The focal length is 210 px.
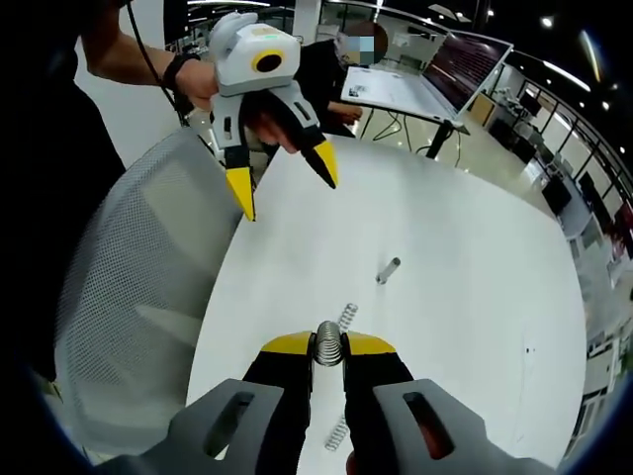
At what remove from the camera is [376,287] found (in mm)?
283

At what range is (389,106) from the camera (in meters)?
0.34

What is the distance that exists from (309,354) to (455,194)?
0.49m

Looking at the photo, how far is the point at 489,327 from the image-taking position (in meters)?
0.26

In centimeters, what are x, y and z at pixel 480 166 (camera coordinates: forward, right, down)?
(207.9, 205.7, -99.5)

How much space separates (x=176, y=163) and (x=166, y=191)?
0.04 m

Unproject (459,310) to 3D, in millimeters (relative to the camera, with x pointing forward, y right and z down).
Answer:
(271, 214, 108)

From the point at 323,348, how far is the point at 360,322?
161 millimetres

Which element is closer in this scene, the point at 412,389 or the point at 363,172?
the point at 412,389

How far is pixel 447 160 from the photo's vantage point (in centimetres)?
196.6

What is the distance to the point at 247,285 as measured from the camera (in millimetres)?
266

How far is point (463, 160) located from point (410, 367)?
270.3cm

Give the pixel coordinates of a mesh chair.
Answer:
(130, 297)

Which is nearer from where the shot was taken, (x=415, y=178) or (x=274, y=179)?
(x=274, y=179)

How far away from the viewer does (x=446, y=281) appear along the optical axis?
296mm

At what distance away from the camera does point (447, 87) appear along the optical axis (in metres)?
0.34

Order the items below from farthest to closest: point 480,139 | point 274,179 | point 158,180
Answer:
point 480,139 → point 274,179 → point 158,180

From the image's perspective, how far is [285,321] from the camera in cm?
24.7
